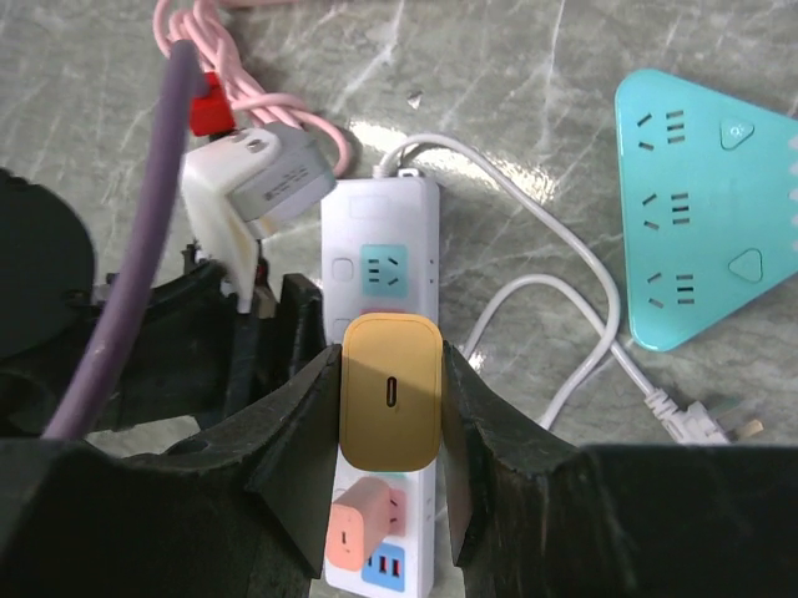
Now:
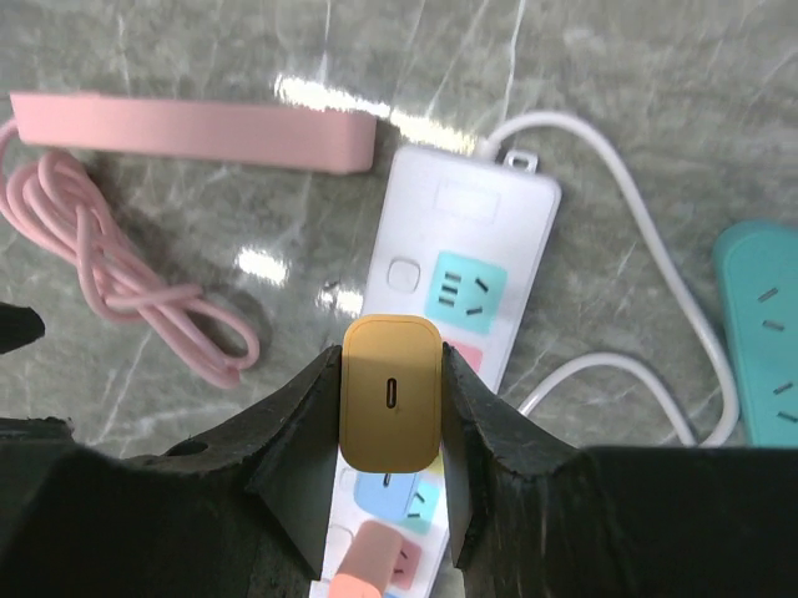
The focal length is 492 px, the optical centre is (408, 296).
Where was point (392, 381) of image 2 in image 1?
moved
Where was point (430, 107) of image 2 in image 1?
out of view
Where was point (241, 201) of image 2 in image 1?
[344, 35]
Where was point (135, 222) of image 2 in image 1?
[256, 68]
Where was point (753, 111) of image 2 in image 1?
out of view
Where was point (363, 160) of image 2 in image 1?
out of view
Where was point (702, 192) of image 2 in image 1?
out of view
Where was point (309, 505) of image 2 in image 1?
on the gripper
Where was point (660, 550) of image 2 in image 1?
on the gripper
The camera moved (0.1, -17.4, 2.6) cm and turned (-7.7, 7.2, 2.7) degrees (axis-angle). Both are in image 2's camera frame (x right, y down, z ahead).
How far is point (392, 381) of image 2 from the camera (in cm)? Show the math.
Match in image 1: it moved, so can't triangulate
Depth: about 13.4 cm
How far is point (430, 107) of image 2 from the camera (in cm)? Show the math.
Match in image 1: out of view, so can't triangulate
Depth: about 24.8 cm
